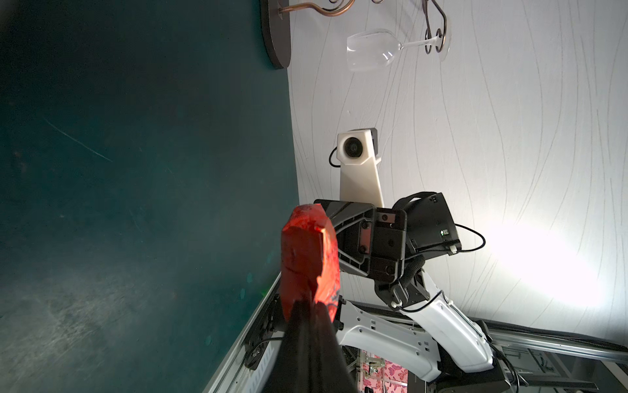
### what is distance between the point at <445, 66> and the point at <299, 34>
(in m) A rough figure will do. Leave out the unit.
0.37

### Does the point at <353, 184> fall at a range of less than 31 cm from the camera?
Yes.

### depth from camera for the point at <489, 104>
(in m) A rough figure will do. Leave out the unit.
0.52

